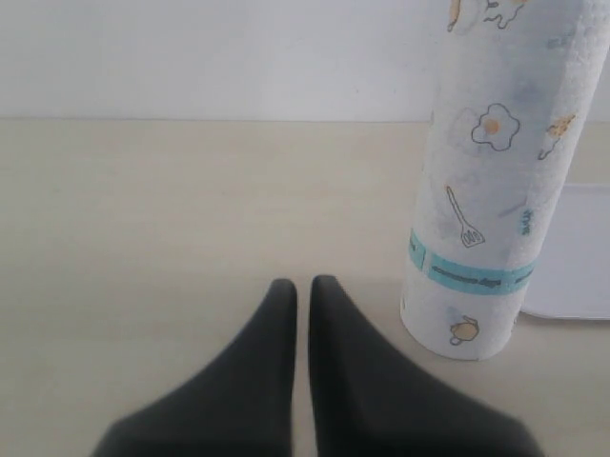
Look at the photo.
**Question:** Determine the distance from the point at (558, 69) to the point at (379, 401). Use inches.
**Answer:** I'd say 8 in.

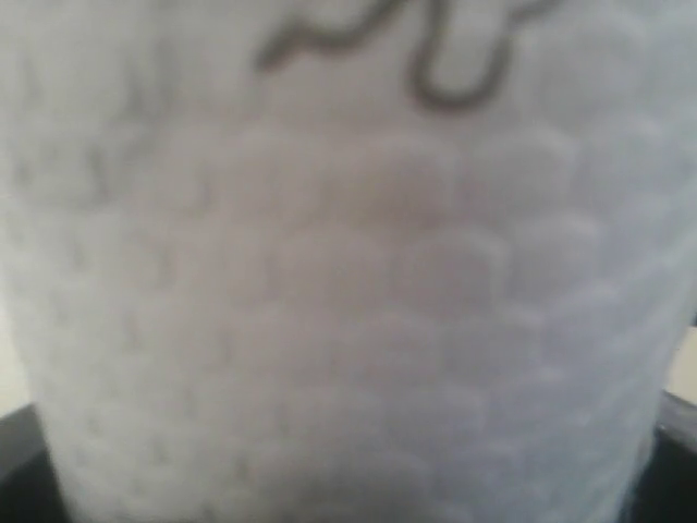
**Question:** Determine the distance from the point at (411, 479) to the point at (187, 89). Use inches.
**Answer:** I'd say 2 in.

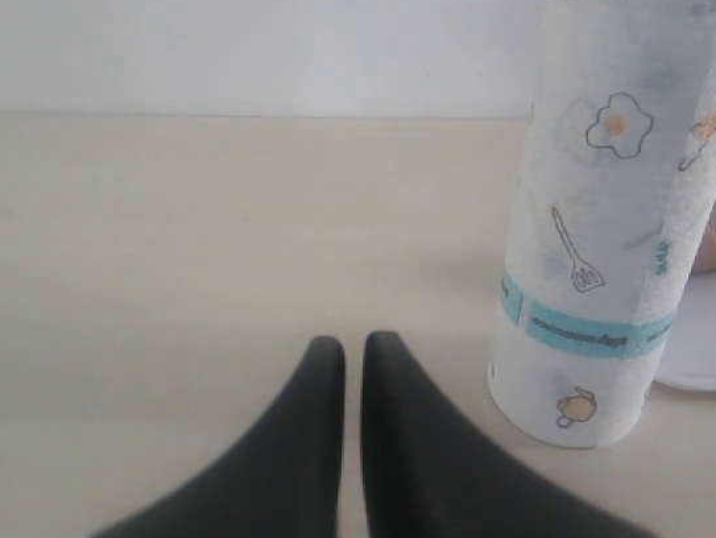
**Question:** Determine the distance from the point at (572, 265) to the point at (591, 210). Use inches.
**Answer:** I'd say 1 in.

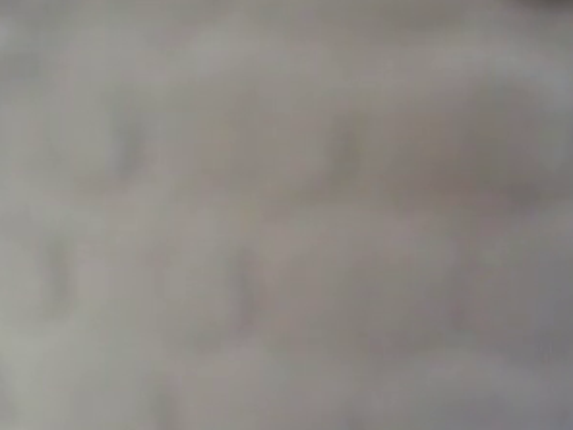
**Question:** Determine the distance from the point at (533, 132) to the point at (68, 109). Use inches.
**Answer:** I'd say 1 in.

